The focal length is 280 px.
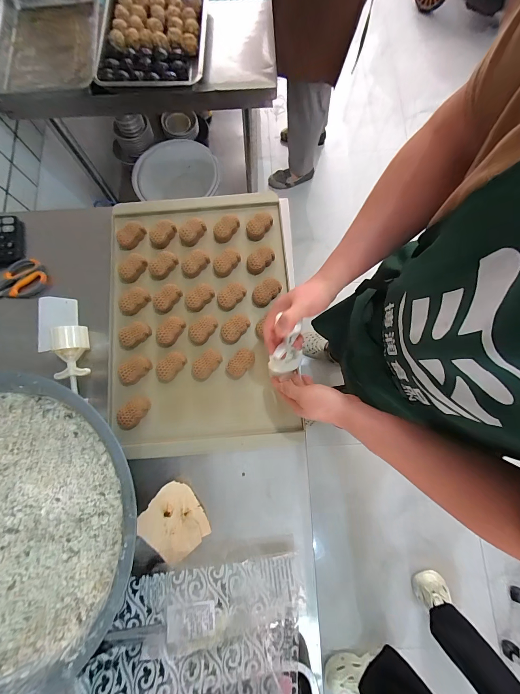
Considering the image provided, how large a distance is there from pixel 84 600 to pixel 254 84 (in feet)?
3.94

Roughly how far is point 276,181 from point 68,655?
182.8 centimetres

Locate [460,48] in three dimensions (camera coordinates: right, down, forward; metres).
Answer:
(1.120, -1.669, 1.592)

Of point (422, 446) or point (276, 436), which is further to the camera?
point (276, 436)

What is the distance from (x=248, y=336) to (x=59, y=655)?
0.60 metres

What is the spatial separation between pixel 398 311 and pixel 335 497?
1.60 m

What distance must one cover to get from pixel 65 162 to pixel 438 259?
1.40 meters

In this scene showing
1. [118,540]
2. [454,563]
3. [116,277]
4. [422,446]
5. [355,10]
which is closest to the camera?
[422,446]

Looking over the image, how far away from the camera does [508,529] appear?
0.30m

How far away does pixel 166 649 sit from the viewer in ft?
1.56

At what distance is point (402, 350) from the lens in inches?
13.65

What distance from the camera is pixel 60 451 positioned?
1.672 ft

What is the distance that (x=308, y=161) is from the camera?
1.54 meters

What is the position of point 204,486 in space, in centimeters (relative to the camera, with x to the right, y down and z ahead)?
(-11.1, 27.8, 56.8)

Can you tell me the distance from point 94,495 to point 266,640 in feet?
1.23

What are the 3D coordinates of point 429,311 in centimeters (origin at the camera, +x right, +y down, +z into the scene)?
(17.2, -3.6, 28.8)

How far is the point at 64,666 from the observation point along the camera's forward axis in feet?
1.34

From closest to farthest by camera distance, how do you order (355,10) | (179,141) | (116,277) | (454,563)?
(116,277) → (355,10) → (179,141) → (454,563)

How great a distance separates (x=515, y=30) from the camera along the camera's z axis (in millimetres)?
222

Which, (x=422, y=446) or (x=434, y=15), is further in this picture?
(x=434, y=15)

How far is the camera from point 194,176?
4.466 feet

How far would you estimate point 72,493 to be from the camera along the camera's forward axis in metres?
0.48

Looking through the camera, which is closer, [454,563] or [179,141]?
[179,141]
